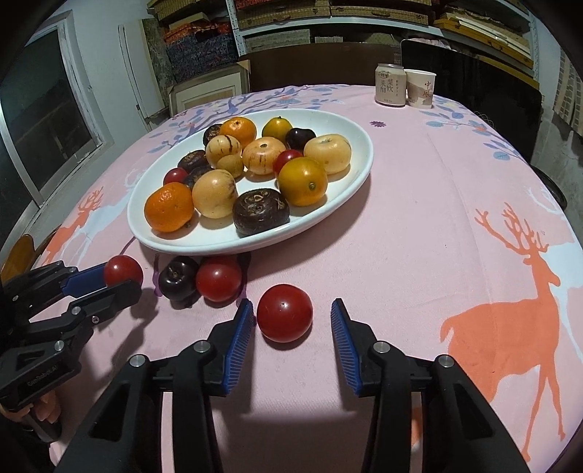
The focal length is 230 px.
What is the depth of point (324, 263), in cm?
15.1
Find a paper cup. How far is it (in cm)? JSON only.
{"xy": [419, 81], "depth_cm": 29.9}
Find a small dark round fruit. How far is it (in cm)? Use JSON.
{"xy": [259, 211], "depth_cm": 14.9}
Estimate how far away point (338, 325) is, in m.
0.098
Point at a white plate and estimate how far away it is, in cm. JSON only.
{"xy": [209, 237], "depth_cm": 17.2}
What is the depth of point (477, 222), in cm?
15.0
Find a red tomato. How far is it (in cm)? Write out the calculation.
Pixel: (284, 309)
Edge pixels: (256, 313), (312, 313)
Span in pixels = 312 - 256 = 56 px
Real span ≈ 2.9 cm
Depth = focal length × real span / span in pixels = 230 × 2.9 / 56 = 11.9 cm
